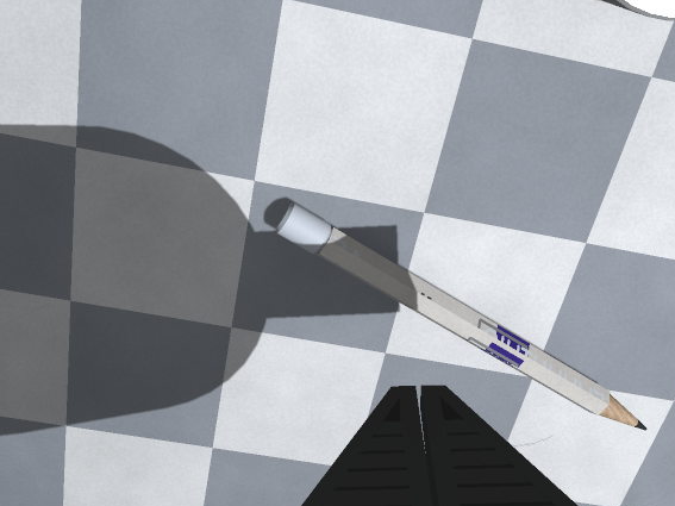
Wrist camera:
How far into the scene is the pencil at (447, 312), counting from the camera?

About 191 mm.

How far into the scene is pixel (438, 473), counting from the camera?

About 117 mm.

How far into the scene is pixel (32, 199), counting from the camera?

About 186 mm.

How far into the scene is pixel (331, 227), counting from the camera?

About 186 mm.

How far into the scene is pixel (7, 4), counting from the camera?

About 165 mm.

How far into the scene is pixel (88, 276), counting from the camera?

About 196 mm.

